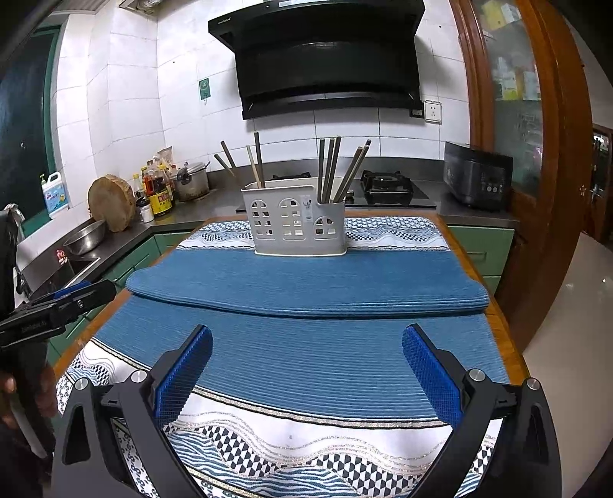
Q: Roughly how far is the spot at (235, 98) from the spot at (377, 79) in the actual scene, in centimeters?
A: roughly 75.3 cm
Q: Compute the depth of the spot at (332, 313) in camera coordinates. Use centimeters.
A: About 32.0 cm.
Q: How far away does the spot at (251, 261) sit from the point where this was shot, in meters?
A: About 0.477 m.
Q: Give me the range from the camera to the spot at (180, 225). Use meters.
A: 0.884 m from the camera.
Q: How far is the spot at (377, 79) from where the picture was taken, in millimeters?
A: 815 mm.
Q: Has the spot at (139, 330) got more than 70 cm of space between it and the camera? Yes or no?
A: No
